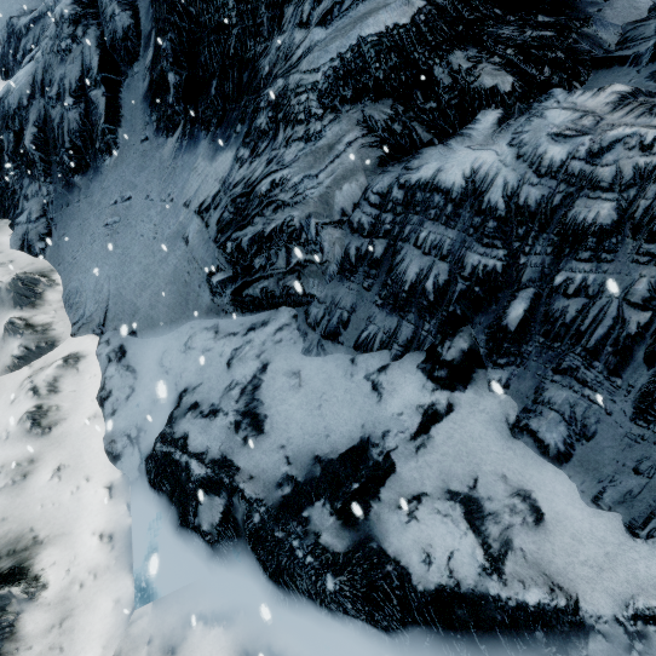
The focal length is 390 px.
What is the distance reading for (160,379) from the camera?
5.36m

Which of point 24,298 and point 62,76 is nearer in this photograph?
point 24,298

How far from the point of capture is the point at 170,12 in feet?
20.0

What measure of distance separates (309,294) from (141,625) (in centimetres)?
372

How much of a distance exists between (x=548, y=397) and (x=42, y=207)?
933 centimetres

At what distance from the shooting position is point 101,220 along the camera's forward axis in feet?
22.8

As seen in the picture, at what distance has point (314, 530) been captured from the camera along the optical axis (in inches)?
122

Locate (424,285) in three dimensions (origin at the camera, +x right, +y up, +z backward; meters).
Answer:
(0.89, 0.41, -3.53)

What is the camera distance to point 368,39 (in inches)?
154

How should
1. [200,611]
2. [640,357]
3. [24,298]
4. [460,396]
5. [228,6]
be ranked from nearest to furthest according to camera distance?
[640,357] < [460,396] < [200,611] < [228,6] < [24,298]

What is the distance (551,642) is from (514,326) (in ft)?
7.09

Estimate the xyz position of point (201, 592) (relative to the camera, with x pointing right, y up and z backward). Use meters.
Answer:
(-1.26, -2.61, -4.01)

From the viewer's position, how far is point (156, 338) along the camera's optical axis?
5.79m

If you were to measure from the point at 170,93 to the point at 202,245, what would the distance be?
303 cm

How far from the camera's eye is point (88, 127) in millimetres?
7523

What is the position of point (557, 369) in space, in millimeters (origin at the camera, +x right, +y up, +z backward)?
(1797, -317, -3026)

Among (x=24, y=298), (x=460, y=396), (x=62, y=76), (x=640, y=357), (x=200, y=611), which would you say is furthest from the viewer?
(x=62, y=76)

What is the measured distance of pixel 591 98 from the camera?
120 inches

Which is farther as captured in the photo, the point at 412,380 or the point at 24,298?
the point at 24,298

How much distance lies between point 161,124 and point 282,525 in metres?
6.87

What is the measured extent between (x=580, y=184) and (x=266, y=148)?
357 centimetres

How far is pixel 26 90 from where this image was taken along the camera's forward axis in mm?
8415
